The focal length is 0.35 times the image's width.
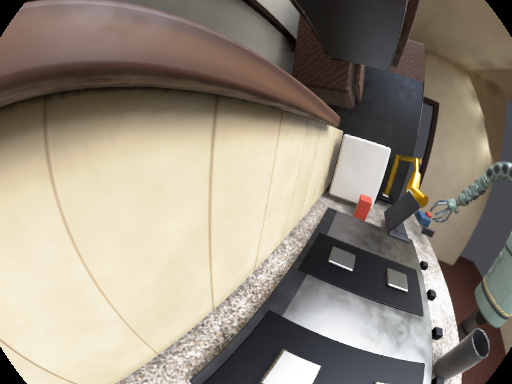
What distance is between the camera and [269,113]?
29.7 cm

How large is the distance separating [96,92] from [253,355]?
1.404 feet

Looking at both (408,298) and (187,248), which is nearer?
(187,248)

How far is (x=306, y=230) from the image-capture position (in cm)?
75.5

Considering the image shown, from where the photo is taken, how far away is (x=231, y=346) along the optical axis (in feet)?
0.844

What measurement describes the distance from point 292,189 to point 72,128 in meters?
0.537

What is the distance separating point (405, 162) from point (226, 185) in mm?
1490

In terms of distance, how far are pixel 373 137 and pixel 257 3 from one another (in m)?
1.234

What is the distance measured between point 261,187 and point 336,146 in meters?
1.001

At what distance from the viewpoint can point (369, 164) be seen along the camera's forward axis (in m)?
0.887

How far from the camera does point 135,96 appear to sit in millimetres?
113

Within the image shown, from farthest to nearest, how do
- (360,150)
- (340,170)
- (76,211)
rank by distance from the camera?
(340,170), (360,150), (76,211)

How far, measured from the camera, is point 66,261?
8.8 cm

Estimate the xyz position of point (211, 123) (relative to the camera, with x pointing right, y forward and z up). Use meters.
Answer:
(-0.053, 0.199, 0.081)

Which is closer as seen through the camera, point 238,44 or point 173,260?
point 238,44

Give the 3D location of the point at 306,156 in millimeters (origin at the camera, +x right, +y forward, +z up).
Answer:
(167, 571, 117)

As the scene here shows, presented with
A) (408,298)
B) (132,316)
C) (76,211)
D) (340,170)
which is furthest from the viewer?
(340,170)

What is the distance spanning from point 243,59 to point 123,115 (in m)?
0.117

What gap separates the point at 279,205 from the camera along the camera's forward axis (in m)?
0.496

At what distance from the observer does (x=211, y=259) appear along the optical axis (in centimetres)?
29.4

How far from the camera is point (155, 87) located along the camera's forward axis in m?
0.126

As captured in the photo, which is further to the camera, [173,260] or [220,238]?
[220,238]

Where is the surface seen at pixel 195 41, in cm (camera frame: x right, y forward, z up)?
(-4.3, 9.1, 10.6)
